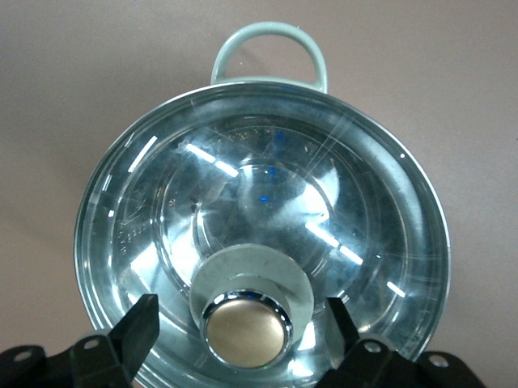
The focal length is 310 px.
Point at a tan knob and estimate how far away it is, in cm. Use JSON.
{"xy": [245, 330], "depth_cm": 14.9}
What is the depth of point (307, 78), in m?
0.30
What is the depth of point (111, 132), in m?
0.32
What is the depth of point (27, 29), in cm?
30.7
